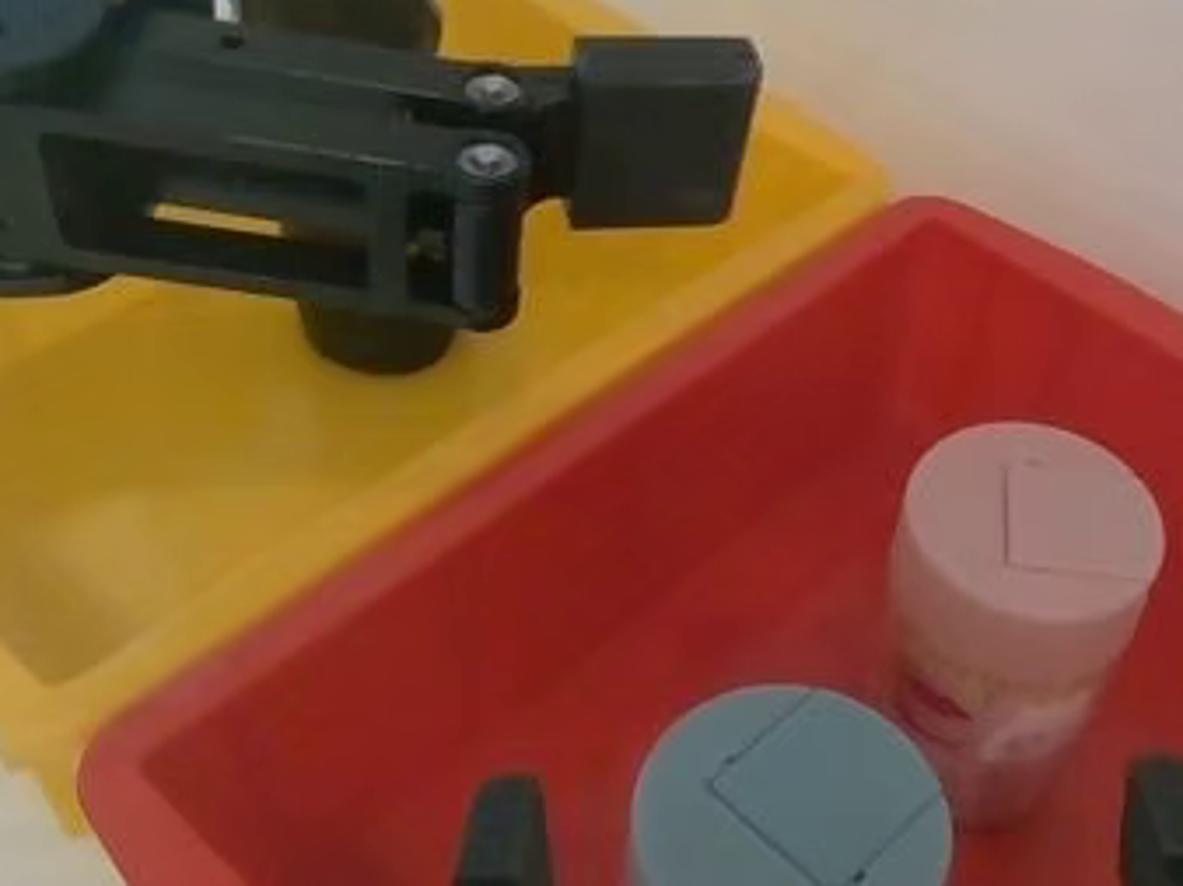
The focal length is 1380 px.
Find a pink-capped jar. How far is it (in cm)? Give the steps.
Position in the image: (1030, 541)
Edge pixels: (889, 575), (1112, 667)
Span in pixels = √((1112 − 889)² + (667 − 575)²) = 241 px
Real span ≈ 4.5 cm
Distance from the camera = focal length × real span / span in pixels = 1380 × 4.5 / 241 = 25.8 cm
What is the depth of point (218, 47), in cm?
12.7
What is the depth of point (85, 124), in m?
0.121
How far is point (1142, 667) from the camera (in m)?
0.335
